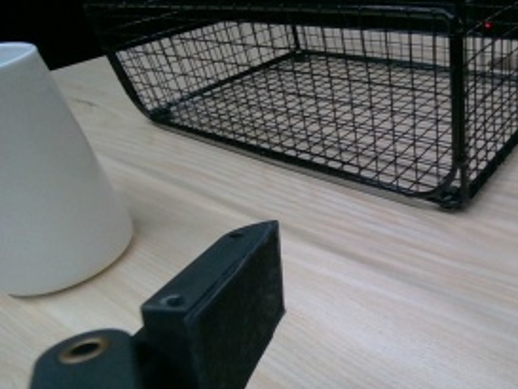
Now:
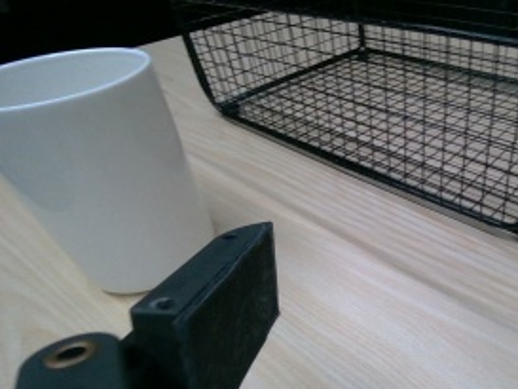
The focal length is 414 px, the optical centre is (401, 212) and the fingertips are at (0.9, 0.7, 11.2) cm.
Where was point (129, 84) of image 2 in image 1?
[7, 72]
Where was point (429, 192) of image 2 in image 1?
[350, 172]
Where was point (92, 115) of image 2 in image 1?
out of view
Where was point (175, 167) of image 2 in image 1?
[85, 169]
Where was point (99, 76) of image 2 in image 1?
out of view
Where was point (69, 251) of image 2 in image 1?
out of view
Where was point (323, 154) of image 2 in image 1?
[250, 148]
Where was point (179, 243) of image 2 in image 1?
[94, 244]
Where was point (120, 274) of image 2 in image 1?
[31, 278]
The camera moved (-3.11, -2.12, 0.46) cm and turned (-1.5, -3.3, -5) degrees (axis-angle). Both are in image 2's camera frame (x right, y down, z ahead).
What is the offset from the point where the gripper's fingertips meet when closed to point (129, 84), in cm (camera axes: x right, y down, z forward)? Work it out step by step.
In image 1: (7, 72)
Lens distortion: small
With the camera's turn undone = (7, 72) rotated by (1.5, 3.3, 5) degrees = (60, 36)
Parallax in x = 60 - 129 = -69 px
Pixels from centre = 60 - 401 = -341 px
Depth = (focal length × move right - pixels from centre × move ahead) / parallax = (414 × (-3.11) - (-341) × 0.46) / (-69) = (-1287.54 - (-156.86)) / (-69) = -1130.68 / (-69) = 16.4 cm
Right of the camera = (x - centre x) × depth / focal length = (129 - 401) × 16.4 / 414 = -10.8 cm
Down from the camera = (y - centre y) × depth / focal length = (84 - 212) × 16.4 / 414 = -5.1 cm
Offset = (right, down, depth) - fingertips = (-10.8, -5.1, 16.4) - (0.9, 0.7, 11.2) = (-11.7, -5.8, 5.2) cm
Would closing now pinch that exact spot? no
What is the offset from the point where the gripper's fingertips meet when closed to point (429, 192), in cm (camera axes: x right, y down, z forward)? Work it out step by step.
In image 1: (350, 172)
Lens distortion: small
With the camera's turn undone = (350, 172) rotated by (1.5, 3.3, 5) degrees = (378, 158)
Parallax in x = 378 - 429 = -51 px
Pixels from centre = 378 - 401 = -23 px
Depth = (focal length × move right - pixels from centre × move ahead) / parallax = (414 × (-3.11) - (-23) × 0.46) / (-51) = (-1287.54 - (-10.58)) / (-51) = -1276.96 / (-51) = 25.0 cm
Right of the camera = (x - centre x) × depth / focal length = (429 - 401) × 25.0 / 414 = 1.7 cm
Down from the camera = (y - centre y) × depth / focal length = (192 - 212) × 25.0 / 414 = -1.2 cm
Offset = (right, down, depth) - fingertips = (1.7, -1.2, 25.0) - (0.9, 0.7, 11.2) = (0.8, -1.9, 13.8) cm
Would closing now pinch that exact spot? no
